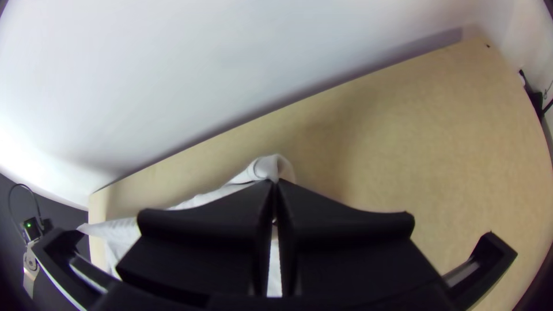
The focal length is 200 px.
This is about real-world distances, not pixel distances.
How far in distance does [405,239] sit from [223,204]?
55mm

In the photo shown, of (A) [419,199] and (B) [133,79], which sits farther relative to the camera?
(B) [133,79]

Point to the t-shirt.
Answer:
(266, 168)

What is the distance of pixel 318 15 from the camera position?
172mm

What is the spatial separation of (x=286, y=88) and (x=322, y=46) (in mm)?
76

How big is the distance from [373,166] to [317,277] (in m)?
0.160

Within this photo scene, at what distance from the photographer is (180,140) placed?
316 mm

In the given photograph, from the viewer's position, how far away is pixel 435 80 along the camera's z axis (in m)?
0.162

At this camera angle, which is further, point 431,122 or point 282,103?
point 282,103

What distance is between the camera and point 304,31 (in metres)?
0.188

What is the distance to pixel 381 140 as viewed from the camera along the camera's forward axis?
0.172 meters

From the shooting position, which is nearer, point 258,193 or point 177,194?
point 258,193

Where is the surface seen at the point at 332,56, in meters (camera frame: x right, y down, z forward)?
(0.070, -0.091, 0.223)

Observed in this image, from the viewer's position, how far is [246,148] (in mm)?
237

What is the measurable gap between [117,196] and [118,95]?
0.315m

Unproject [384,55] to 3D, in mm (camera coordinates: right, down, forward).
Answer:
(150, -105, 228)

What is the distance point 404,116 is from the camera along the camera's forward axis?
16.8 cm

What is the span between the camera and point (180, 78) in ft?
0.680
